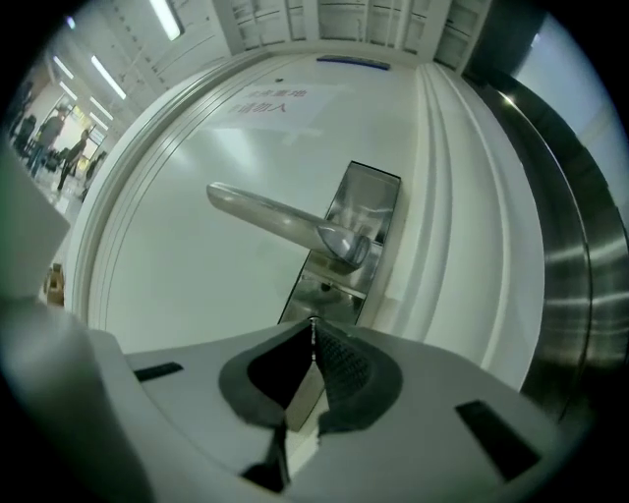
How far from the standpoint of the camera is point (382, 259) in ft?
0.451

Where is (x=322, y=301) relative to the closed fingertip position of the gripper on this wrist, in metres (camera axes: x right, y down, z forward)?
(0.014, -0.007, 0.021)

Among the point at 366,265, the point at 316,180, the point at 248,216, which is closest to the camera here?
the point at 248,216

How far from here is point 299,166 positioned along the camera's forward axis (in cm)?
18.2

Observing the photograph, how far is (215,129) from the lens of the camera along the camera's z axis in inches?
9.49

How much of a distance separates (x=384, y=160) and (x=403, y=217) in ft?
0.299

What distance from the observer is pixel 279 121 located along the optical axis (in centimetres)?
21.8

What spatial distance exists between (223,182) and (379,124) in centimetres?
27.2

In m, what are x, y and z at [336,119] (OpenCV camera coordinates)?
(0.038, -0.226, 0.207)

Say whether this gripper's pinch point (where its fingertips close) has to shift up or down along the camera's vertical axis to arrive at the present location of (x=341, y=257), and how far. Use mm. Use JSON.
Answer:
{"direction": "up", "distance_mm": 48}

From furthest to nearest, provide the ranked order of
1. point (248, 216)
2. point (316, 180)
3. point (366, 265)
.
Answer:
point (316, 180) → point (366, 265) → point (248, 216)

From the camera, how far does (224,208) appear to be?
4.09 inches

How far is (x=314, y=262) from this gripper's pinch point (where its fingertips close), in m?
0.052

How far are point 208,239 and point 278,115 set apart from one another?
0.858 ft

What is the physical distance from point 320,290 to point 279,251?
5.9 cm

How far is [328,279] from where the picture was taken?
13.2cm

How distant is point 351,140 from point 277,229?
0.621 feet

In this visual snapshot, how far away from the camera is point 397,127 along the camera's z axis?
19.4cm

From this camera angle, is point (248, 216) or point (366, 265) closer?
point (248, 216)

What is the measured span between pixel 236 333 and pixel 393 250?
0.602 ft

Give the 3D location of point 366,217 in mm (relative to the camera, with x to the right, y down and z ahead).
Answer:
(54, -34, 149)

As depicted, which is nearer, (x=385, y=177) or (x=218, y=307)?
(x=218, y=307)

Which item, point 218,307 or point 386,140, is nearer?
point 218,307

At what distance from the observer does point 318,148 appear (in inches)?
7.40

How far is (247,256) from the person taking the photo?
154mm

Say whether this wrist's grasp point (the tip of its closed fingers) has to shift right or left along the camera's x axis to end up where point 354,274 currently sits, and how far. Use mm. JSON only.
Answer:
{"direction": "right", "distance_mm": 42}

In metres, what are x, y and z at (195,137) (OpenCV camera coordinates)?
(-0.289, -0.272, 0.247)
